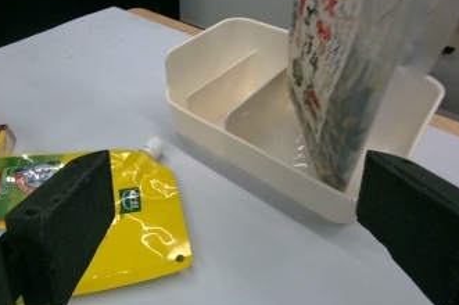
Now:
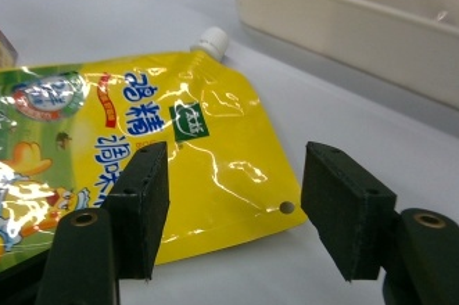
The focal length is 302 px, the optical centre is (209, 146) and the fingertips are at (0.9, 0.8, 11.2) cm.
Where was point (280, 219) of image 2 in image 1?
[175, 265]
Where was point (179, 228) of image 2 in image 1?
[113, 269]
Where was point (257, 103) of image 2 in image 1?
[176, 190]
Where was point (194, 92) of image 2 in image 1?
[137, 180]
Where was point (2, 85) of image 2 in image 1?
[7, 167]
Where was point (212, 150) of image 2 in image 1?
[142, 220]
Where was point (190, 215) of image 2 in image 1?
[121, 261]
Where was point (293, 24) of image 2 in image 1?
[205, 140]
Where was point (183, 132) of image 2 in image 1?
[126, 207]
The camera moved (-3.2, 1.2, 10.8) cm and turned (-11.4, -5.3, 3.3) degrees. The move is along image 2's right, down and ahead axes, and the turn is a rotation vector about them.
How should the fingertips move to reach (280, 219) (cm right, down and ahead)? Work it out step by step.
In image 1: (175, 265)
Lens distortion: small
Without the rotation = (175, 265) rotated by (11.4, 5.3, -3.3) degrees = (209, 200)
Parallax in x = 209 - 280 = -71 px
Pixels from centre = 209 - 209 = 0 px
Depth = (focal length * move right - pixels from centre * move ahead) / parallax = (302 * (-3.2) - 0 * 10.8) / (-71) = (-966.4 - 0) / (-71) = -966.4 / (-71) = 13.6 cm
Right of the camera = (x - centre x) * depth / focal length = (280 - 209) * 13.6 / 302 = 3.2 cm
Down from the camera = (y - centre y) * depth / focal length = (219 - 146) * 13.6 / 302 = 3.3 cm
From the fingertips = (right, down, depth) - fingertips = (3.2, 3.3, 13.6) - (0.9, 0.8, 11.2) = (2.3, 2.5, 2.4) cm
Would the fingertips close on that exact spot? no
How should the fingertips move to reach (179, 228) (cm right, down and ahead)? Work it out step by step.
In image 1: (113, 269)
Lens distortion: small
Without the rotation = (113, 269) rotated by (11.4, 5.3, -3.3) degrees = (153, 205)
Parallax in x = 153 - 179 = -26 px
Pixels from centre = 153 - 209 = -56 px
Depth = (focal length * move right - pixels from centre * move ahead) / parallax = (302 * (-3.2) - (-56) * 10.8) / (-26) = (-966.4 - (-604.8)) / (-26) = -361.6 / (-26) = 13.9 cm
Right of the camera = (x - centre x) * depth / focal length = (179 - 209) * 13.9 / 302 = -1.4 cm
Down from the camera = (y - centre y) * depth / focal length = (228 - 146) * 13.9 / 302 = 3.8 cm
From the fingertips = (right, down, depth) - fingertips = (-1.4, 3.8, 13.9) - (0.9, 0.8, 11.2) = (-2.3, 3.0, 2.7) cm
Would the fingertips close on that exact spot? no
